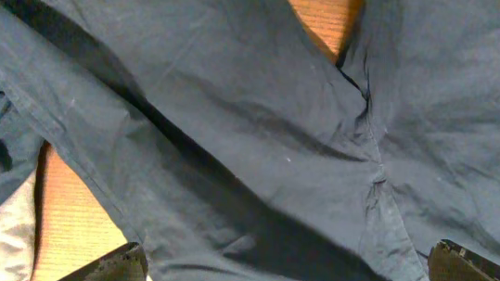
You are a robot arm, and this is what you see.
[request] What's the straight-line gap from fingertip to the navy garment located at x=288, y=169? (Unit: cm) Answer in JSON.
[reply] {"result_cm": 20.0}
